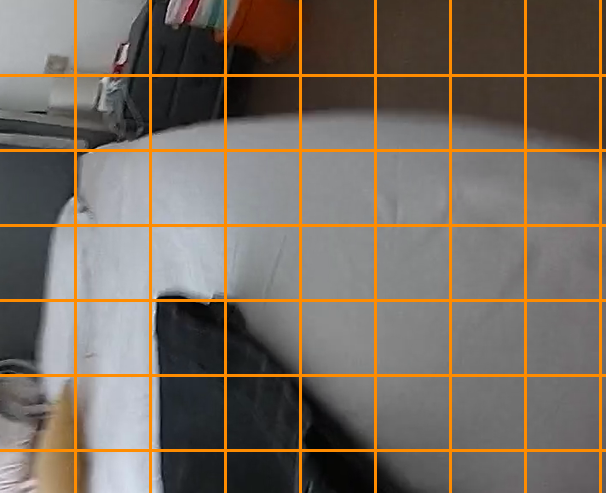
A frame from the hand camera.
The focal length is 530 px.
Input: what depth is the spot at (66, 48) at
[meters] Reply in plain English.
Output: Its depth is about 1.83 m.
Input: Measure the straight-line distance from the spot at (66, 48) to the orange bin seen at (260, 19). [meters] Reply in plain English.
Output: My estimate is 0.84 m.
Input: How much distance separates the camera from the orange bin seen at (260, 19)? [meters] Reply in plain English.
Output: Roughly 1.51 m.
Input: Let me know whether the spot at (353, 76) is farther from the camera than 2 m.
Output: No
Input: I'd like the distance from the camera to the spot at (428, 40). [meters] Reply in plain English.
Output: Around 0.97 m.
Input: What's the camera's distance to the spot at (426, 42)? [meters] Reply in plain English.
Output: It's about 0.97 m away.
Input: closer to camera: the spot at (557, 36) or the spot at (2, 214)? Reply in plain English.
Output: The spot at (557, 36) is closest.
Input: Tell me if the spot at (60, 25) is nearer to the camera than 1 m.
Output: No
